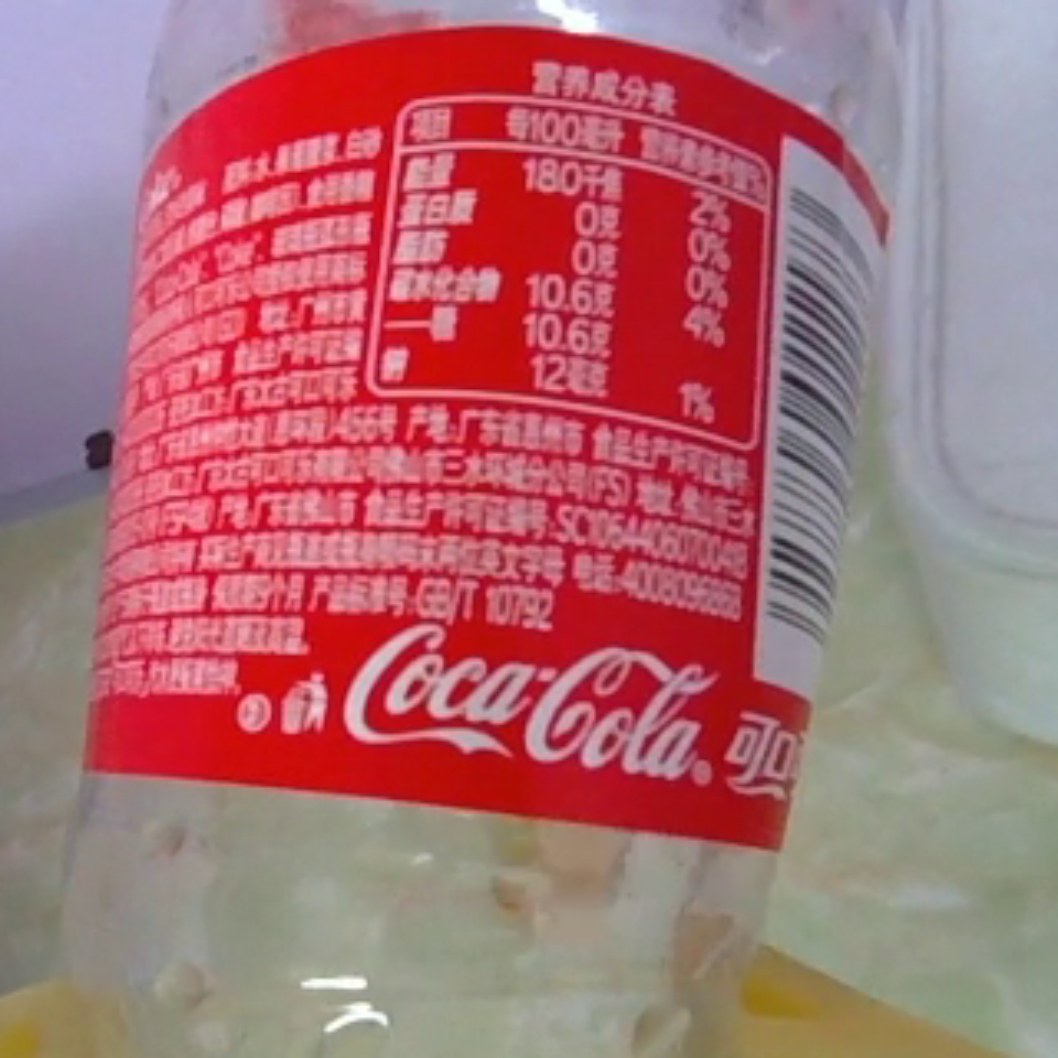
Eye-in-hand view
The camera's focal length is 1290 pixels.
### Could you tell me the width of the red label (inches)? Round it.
2 inches wide.

